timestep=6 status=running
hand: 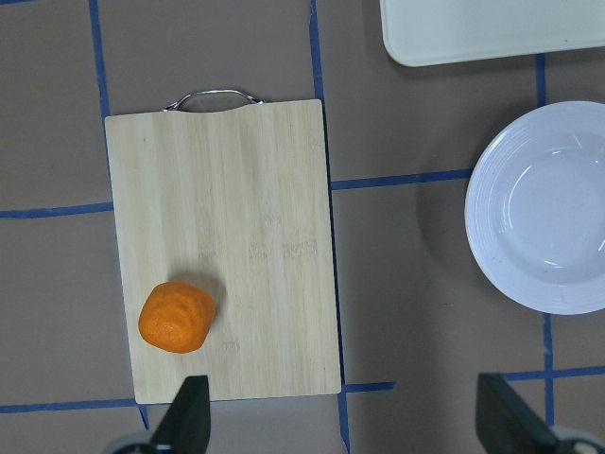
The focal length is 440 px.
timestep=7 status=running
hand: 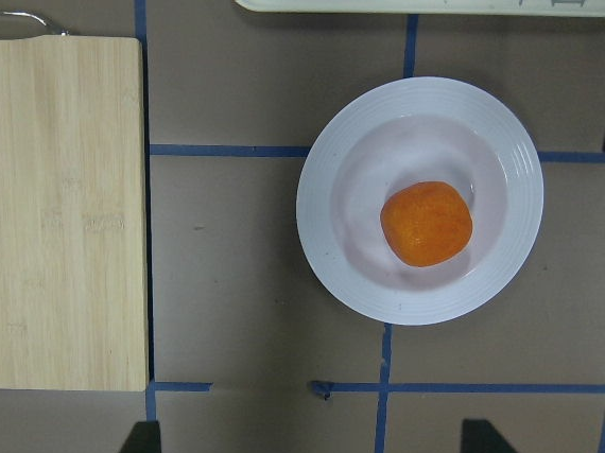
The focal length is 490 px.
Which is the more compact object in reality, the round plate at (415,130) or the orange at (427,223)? the orange
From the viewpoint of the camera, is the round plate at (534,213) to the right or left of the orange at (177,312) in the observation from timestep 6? right
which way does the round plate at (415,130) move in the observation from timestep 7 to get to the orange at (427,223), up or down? down
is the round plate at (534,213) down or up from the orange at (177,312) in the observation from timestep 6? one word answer up
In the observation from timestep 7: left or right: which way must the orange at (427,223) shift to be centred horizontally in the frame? left
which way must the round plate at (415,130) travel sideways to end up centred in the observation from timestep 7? left
